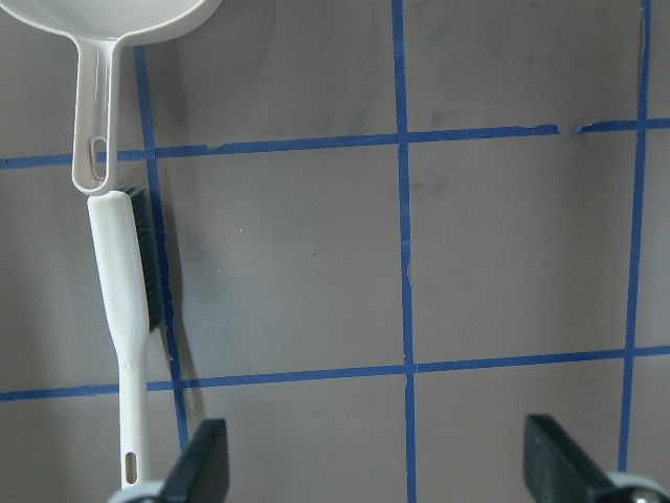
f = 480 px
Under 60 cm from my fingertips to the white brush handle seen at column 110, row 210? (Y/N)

Y

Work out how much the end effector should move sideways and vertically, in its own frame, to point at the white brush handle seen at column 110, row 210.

left: 20.9 cm, up: 7.0 cm

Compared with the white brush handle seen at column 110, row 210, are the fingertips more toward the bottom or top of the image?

bottom

